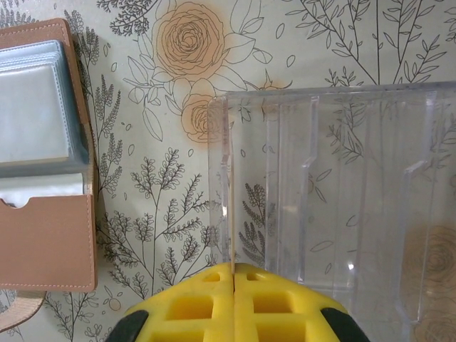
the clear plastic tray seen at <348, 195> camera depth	14.4 cm
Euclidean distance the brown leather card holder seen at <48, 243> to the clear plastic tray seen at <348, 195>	17.7 cm
